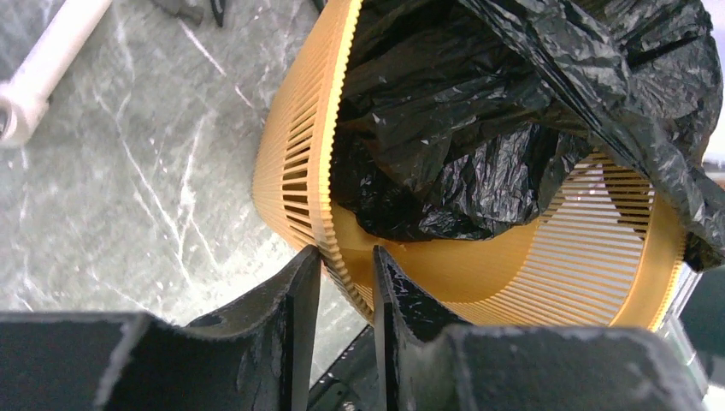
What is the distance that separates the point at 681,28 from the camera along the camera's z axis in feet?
0.660

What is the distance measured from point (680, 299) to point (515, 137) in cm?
84.9

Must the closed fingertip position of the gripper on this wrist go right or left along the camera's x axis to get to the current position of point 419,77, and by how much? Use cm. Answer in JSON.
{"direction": "right", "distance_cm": 4.2}

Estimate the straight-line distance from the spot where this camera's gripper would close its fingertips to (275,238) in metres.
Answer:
0.284

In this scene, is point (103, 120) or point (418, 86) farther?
point (103, 120)

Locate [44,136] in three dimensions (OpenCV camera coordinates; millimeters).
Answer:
(-283, -64, 326)

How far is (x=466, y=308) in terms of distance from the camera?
10.98 inches

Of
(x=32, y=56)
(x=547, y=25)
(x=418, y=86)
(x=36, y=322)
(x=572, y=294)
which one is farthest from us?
(x=32, y=56)

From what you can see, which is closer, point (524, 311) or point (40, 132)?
point (524, 311)

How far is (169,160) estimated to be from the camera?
370 millimetres

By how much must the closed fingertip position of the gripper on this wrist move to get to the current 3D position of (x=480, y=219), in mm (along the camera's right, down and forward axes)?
(96, -9, 130)

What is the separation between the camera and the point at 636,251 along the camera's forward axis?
9.39 inches

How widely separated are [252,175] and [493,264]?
263mm

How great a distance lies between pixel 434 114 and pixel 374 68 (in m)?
0.047

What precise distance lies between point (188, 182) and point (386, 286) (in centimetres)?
33.8

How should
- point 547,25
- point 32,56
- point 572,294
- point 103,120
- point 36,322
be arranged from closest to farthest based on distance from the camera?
point 36,322 < point 547,25 < point 572,294 < point 32,56 < point 103,120

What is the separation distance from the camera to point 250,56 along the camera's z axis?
15.72 inches

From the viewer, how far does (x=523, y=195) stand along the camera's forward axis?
0.893 feet

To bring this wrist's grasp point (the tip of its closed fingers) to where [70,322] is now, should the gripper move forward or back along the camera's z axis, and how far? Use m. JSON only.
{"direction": "back", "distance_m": 0.115}

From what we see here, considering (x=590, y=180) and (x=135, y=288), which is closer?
(x=590, y=180)

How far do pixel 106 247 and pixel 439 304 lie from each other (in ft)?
1.218

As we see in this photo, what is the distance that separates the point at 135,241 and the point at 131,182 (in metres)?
0.057

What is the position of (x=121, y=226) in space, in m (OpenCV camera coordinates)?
(-0.232, 0.018, 0.354)

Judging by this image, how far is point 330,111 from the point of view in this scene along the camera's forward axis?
131 millimetres

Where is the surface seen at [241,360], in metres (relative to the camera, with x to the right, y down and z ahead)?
(-0.017, 0.022, 0.052)

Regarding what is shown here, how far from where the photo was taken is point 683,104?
20.1cm

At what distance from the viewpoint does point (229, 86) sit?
0.391 metres
